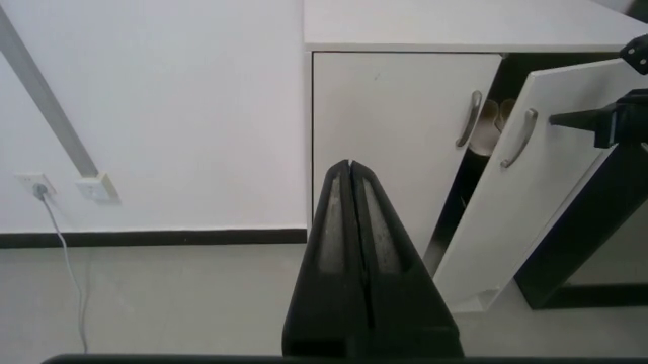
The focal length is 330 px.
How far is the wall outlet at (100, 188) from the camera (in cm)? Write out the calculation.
Real size ≈ 8.3 cm
Edges: (81, 194), (111, 185)
Size in pixels = √((111 − 81)² + (194 − 185)²) = 31 px
Depth = focal length × real size ÷ size in pixels = 330 × 8.3 ÷ 31 = 88.4 cm
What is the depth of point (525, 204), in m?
0.564
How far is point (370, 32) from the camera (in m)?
0.387
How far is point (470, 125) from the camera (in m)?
0.445
